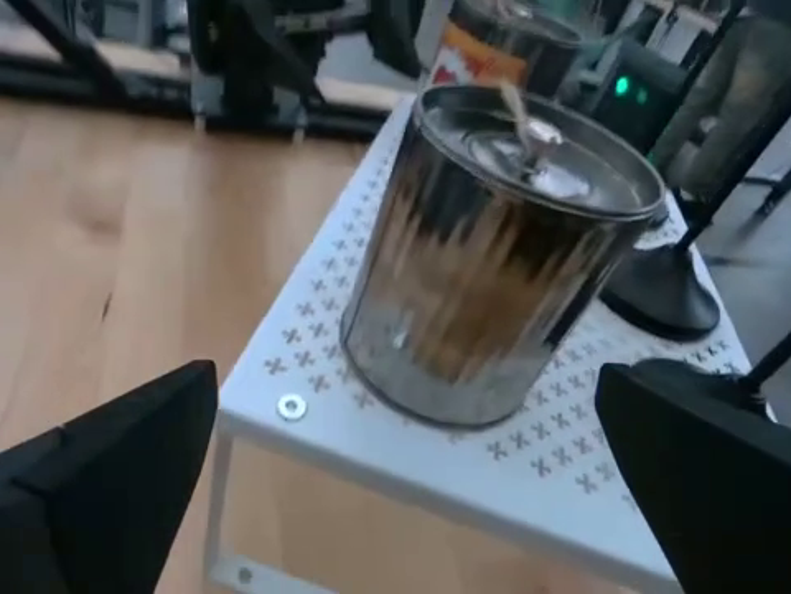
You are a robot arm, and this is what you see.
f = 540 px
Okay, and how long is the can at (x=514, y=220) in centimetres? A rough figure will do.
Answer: Roughly 11 cm
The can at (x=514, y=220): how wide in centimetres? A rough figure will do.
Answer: Roughly 7 cm
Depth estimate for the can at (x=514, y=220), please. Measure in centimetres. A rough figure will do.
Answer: Roughly 14 cm
